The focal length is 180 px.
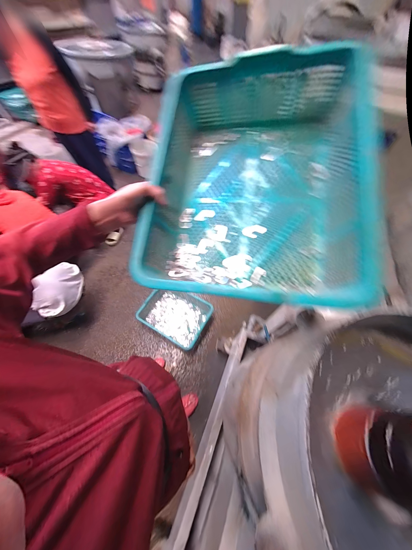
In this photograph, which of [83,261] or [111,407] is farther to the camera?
[83,261]

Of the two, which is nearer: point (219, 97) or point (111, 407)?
point (111, 407)

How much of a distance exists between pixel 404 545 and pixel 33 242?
83.6 centimetres

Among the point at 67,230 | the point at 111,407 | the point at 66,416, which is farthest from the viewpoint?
the point at 67,230

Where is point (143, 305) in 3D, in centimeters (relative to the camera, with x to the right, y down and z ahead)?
(-47.2, 23.2, 139.0)

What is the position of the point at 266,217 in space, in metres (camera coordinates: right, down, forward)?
(0.135, -0.129, 0.413)

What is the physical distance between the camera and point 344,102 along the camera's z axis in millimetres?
383

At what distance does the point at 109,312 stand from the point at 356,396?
153.7cm

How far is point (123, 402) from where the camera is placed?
24.8 centimetres

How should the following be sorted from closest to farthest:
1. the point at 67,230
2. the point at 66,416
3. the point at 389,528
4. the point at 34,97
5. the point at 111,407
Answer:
the point at 66,416
the point at 111,407
the point at 67,230
the point at 389,528
the point at 34,97

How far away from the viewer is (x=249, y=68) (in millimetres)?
379

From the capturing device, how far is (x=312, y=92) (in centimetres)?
39.5

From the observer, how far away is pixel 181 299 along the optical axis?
1.539 meters

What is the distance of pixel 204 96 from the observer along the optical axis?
0.427 metres

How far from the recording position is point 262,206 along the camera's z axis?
42.4cm

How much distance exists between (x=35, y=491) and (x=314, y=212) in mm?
539

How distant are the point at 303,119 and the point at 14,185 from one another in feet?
7.638

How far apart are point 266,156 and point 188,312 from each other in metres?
1.234

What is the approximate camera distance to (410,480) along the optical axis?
30.6 centimetres

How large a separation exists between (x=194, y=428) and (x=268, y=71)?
5.034ft

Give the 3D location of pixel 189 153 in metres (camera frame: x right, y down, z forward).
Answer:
(-0.044, -0.332, 0.503)

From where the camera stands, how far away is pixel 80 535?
0.141m

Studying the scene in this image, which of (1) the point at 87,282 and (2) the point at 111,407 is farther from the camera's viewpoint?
(1) the point at 87,282
